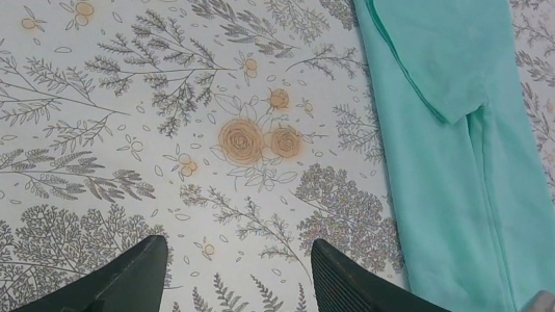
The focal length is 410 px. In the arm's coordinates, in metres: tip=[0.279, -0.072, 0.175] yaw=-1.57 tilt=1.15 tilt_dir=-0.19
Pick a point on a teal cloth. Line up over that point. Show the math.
Teal cloth: pixel (477, 226)
Spot straight below the gripper: (151, 270)
Error right in the image ≈ 0.301 m
Error up in the image ≈ 0.049 m
Image right, in the arm's axes = (cos(yaw), sin(yaw)) = (cos(-1.57), sin(-1.57)) = (0.001, -1.000)
Image up, in the arm's axes = (-sin(yaw), cos(yaw)) = (1.000, 0.001)
Move = error right * image right + error up * image up = 0.301 * (0.001, -1.000) + 0.049 * (1.000, 0.001) = (0.049, -0.301) m
Goal = tip + move = (0.279, -0.072) + (0.049, -0.301) = (0.328, -0.373) m
Length of the move = sqrt(0.049^2 + (-0.301)^2) = 0.305 m
Already lined up (within 0.02 m)? 0.305 >= 0.02, so no
